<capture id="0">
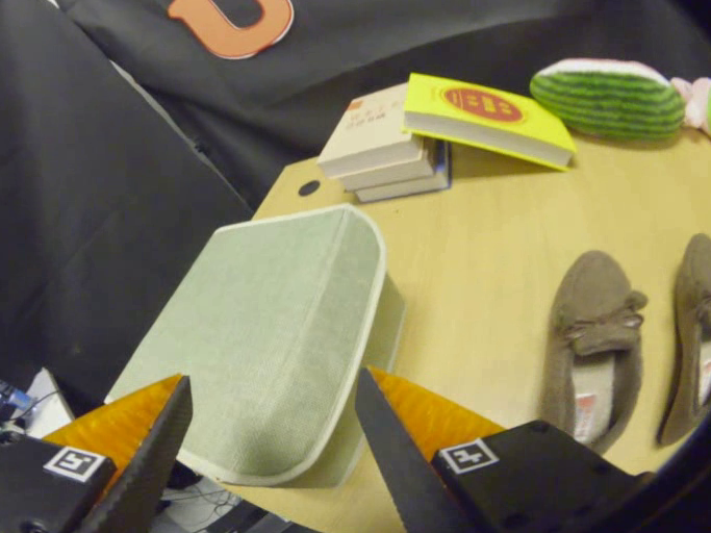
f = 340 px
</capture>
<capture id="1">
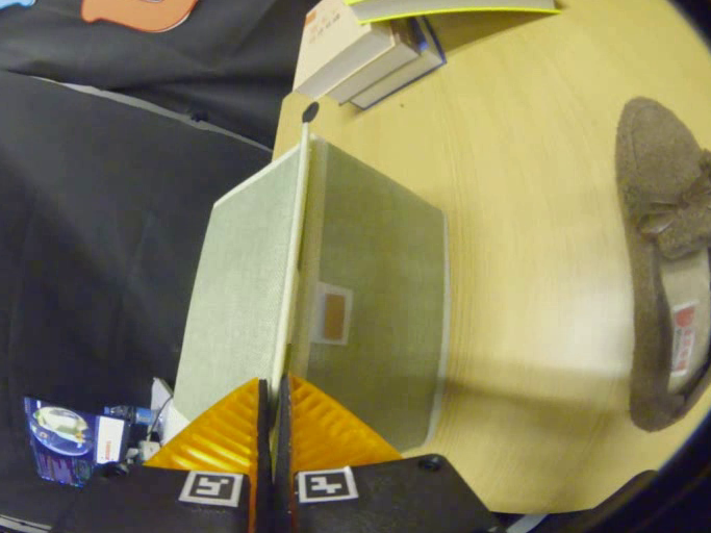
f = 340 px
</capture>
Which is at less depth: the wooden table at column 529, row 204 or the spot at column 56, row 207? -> The wooden table at column 529, row 204.
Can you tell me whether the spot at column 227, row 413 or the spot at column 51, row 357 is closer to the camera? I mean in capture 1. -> The spot at column 227, row 413.
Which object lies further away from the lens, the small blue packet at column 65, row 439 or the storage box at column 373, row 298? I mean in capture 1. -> The small blue packet.
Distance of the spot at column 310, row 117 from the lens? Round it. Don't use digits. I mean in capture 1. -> Sixty-four centimetres.
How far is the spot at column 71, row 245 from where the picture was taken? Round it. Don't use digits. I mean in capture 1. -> Seventy-three centimetres.
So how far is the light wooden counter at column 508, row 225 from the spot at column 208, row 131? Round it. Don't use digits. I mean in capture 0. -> Ninety-three centimetres.
